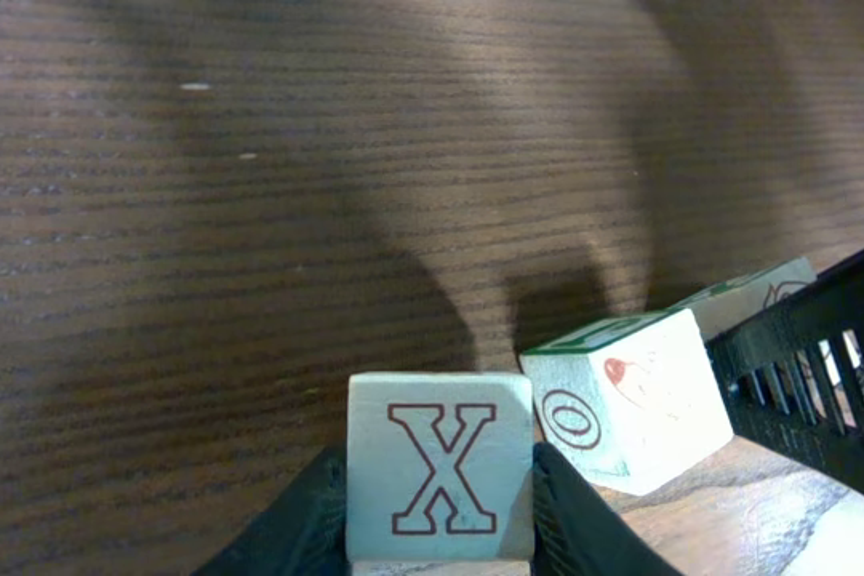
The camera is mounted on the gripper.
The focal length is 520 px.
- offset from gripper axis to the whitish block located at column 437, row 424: 1 mm right, 15 mm up.
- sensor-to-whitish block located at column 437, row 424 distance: 85 mm.
